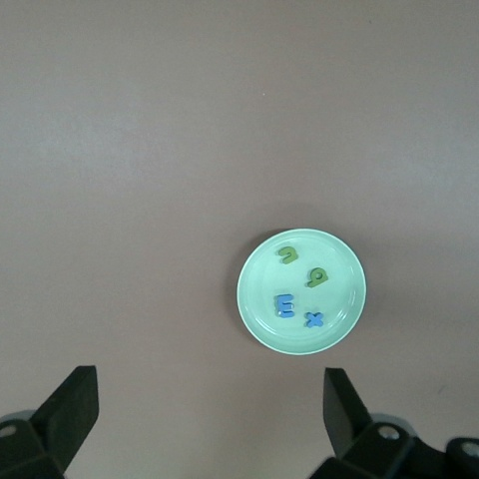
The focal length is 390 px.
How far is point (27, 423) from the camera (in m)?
0.11
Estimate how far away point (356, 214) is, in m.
0.61
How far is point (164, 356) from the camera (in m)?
0.63
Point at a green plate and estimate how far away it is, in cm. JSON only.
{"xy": [305, 264], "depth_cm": 61.0}
